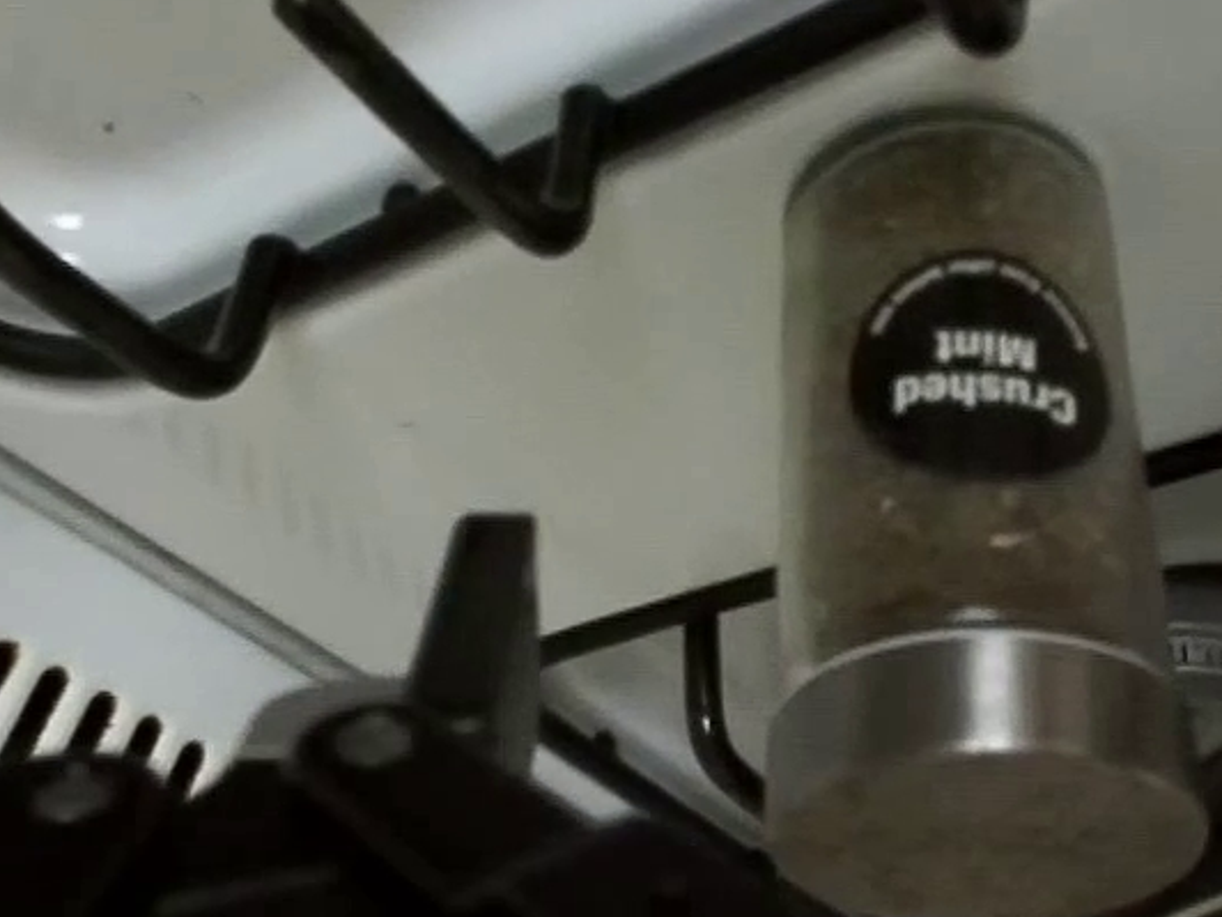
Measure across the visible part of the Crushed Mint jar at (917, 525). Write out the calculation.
Real span: about 4.1 cm
Endpoints: (780, 548), (1145, 489)
Span in pixels = sqrt((1145 - 780)^2 + (548 - 489)^2) = 370 px
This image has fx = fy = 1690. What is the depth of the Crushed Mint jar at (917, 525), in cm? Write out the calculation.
Depth = focal length * real span / span in pixels = 1690 * 4.1 / 370 = 18.7 cm
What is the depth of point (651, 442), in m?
0.28
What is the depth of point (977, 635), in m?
0.17
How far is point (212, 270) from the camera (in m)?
0.26
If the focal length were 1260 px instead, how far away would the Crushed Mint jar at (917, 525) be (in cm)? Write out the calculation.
Depth = focal length * real span / span in pixels = 1260 * 4.1 / 370 = 14.0 cm
